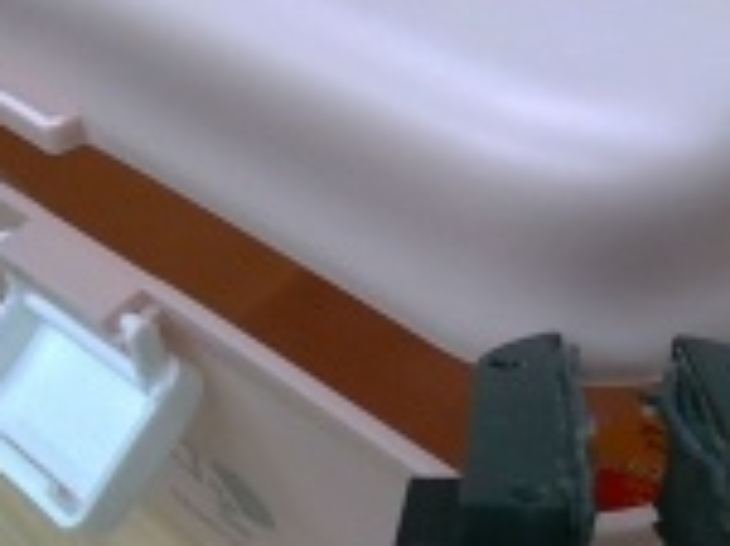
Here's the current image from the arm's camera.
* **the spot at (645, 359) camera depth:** 0.10m
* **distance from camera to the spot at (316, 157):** 0.13m
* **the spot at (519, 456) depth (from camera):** 0.08m
